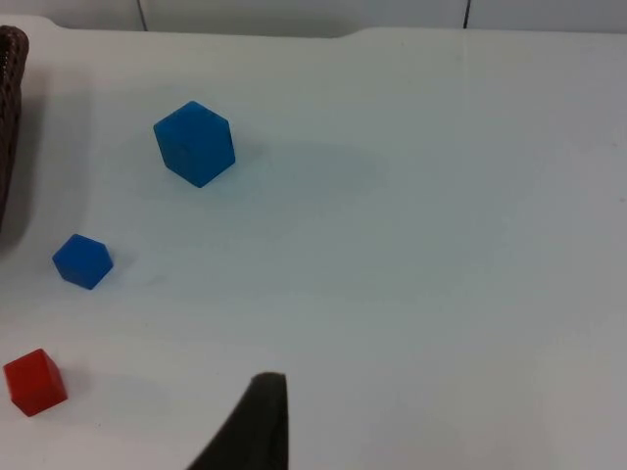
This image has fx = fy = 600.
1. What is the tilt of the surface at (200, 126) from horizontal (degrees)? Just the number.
2
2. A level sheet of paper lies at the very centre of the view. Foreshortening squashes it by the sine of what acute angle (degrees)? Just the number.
49
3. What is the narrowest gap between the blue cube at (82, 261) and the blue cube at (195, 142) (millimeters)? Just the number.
106
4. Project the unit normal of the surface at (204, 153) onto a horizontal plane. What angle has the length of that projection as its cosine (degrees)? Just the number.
2
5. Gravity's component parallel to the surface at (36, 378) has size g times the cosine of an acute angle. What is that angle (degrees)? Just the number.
87
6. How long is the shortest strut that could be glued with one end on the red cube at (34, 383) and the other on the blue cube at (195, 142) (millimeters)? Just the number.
202
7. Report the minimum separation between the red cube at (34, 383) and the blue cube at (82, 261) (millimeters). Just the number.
72
